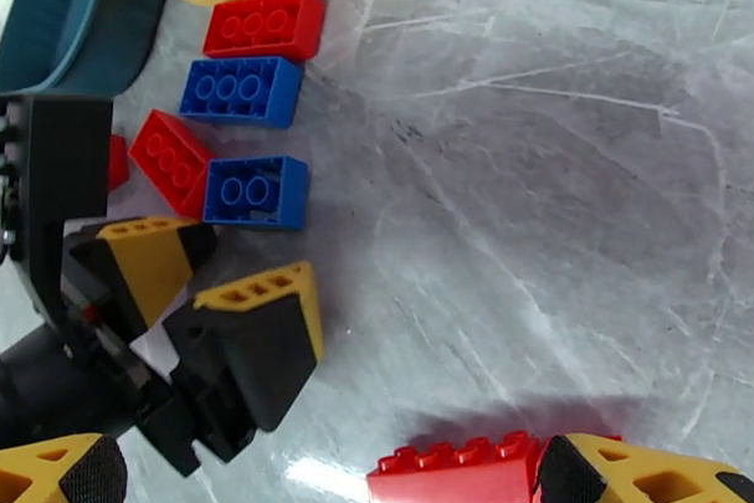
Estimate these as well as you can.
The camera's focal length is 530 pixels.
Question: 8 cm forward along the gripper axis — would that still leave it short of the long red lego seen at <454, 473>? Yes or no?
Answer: No.

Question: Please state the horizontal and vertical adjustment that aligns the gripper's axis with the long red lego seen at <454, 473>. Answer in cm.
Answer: Right: 4.3 cm, then down: 7.4 cm.

